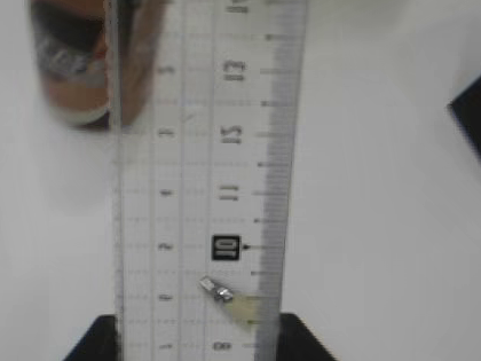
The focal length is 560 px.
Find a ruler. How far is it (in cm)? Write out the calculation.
Position in the image: (207, 189)
Edge pixels: (117, 226), (284, 241)
Span in the image = √((284 − 117)² + (241 − 226)²) = 168 px
True span ≈ 2.9 cm
Depth = focal length × true span / span in the image = 560 × 2.9 / 168 = 9.7 cm
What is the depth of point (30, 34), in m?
0.319
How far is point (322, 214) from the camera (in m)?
0.304
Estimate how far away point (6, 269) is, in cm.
26.9
